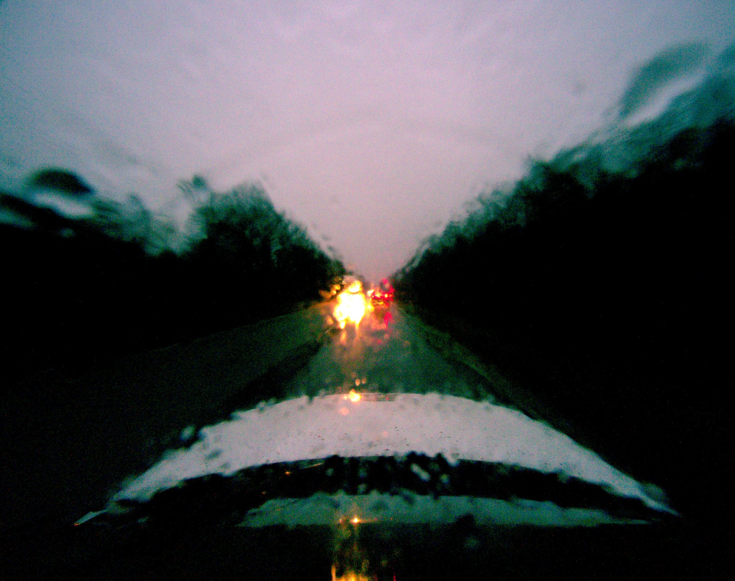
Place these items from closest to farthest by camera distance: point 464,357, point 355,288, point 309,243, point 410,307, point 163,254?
point 464,357 → point 163,254 → point 410,307 → point 309,243 → point 355,288

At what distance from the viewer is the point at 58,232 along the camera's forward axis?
8804 millimetres

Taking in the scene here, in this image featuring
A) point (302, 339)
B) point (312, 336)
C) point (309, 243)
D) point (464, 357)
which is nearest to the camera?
point (464, 357)

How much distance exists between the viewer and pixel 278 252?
2959 cm

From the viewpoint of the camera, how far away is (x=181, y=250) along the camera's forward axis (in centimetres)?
1630

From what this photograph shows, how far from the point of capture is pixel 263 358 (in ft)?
20.7

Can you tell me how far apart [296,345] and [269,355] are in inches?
45.6

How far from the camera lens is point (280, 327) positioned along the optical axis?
11490 millimetres

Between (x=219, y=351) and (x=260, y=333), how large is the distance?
3111 millimetres

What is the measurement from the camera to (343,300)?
134 feet

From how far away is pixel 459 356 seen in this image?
653cm

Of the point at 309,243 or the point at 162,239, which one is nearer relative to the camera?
the point at 162,239

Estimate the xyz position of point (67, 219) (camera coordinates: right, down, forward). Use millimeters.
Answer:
(-10079, -2250, 9074)

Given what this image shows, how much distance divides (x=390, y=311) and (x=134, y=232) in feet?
55.5

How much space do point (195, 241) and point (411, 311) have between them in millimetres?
16446

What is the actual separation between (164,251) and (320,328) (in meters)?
8.85

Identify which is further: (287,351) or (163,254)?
(163,254)

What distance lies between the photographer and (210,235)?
18143 mm

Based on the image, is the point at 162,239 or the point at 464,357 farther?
the point at 162,239

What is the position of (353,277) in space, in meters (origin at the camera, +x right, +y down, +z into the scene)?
(-2.98, -1.77, 42.60)

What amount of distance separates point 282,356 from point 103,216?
10.9 metres

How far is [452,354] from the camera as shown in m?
6.86

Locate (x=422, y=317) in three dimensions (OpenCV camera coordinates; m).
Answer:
(2.52, 1.41, 13.81)
